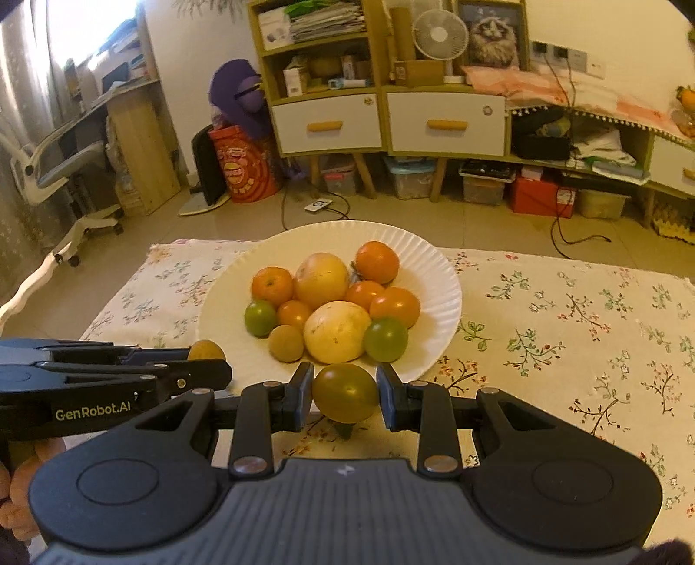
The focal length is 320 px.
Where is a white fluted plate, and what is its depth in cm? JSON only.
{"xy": [439, 277], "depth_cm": 24.9}
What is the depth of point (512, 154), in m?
0.830
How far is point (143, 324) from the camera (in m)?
0.305
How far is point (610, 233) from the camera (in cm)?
79.6
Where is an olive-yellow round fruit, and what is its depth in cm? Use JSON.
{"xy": [345, 393], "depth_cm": 12.5}
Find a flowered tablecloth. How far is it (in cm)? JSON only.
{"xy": [578, 330], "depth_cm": 22.0}
